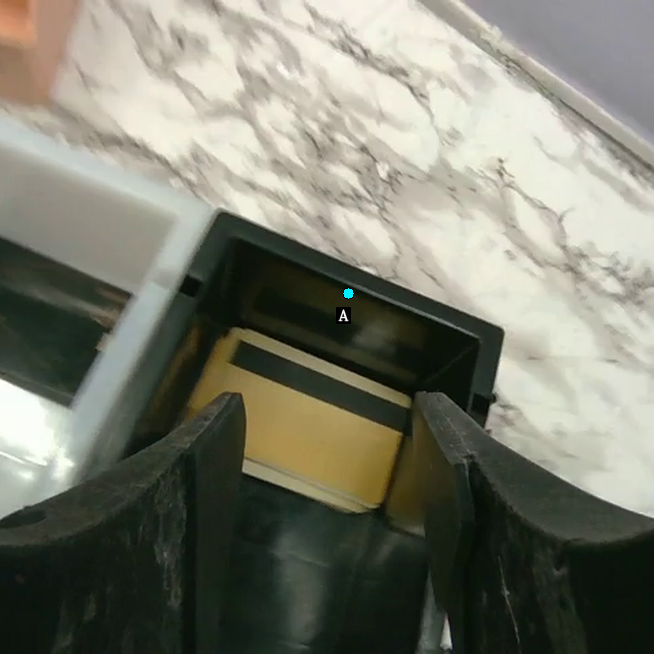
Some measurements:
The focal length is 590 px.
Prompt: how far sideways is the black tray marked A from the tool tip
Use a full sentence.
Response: The lateral move that lines the hand up with the black tray marked A is 0.4 centimeters right.

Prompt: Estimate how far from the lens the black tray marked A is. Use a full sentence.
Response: Along the camera's viewing axis, the black tray marked A is 22.4 centimeters out.

